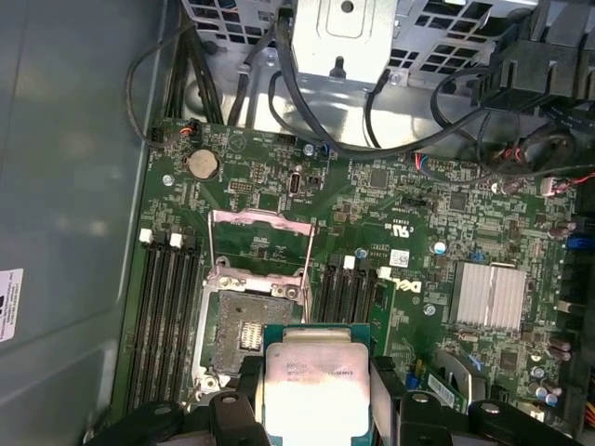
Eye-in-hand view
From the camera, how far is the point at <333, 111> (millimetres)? I'd estimate 274 millimetres.
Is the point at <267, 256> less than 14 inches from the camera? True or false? True.
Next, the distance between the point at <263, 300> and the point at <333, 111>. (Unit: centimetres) roughly 14.7 centimetres
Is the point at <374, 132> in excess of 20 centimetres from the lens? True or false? True.
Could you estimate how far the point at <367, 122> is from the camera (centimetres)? Somewhere near 26.5 centimetres.
